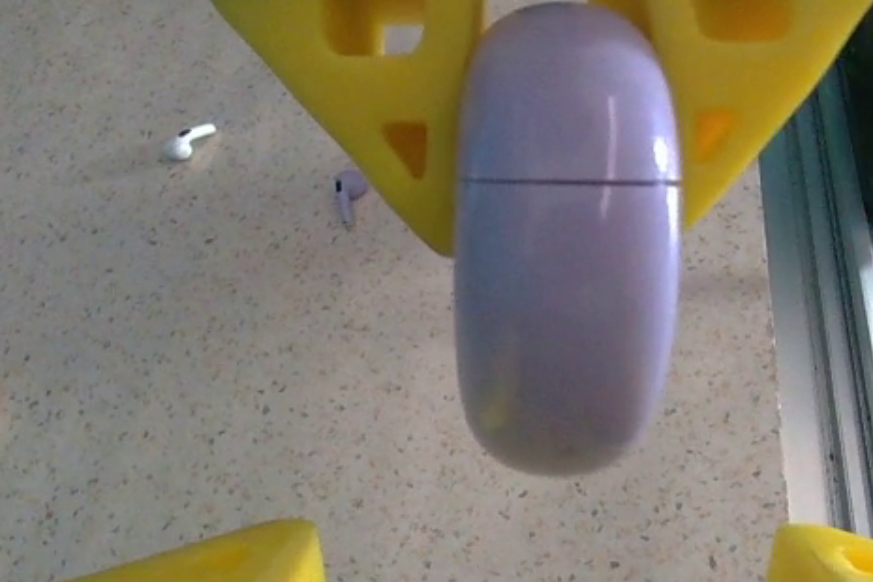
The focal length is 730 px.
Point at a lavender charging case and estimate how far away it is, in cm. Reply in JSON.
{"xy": [567, 316], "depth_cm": 5.9}
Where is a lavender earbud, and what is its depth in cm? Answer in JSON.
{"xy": [348, 194], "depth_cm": 38.9}
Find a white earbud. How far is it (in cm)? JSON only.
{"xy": [186, 141], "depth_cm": 41.5}
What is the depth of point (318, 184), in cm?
40.4
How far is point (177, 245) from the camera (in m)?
0.387
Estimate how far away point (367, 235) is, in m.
0.382
